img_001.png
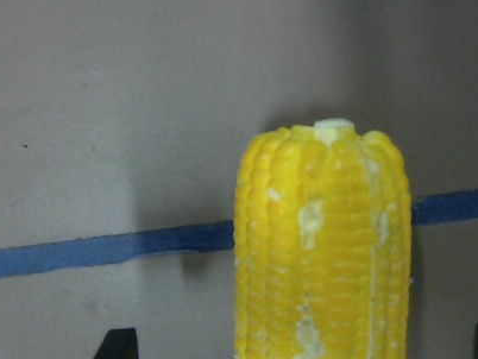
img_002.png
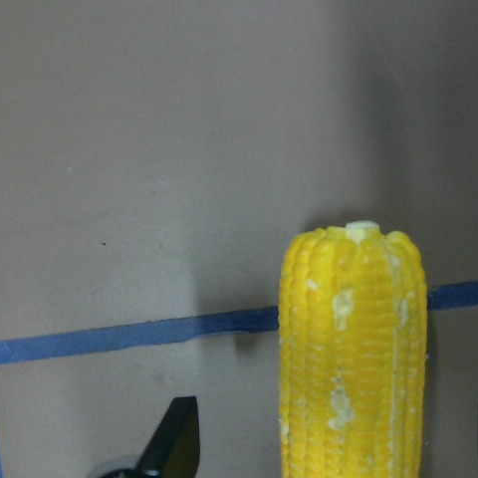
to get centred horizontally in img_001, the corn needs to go left.
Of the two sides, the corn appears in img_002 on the right.
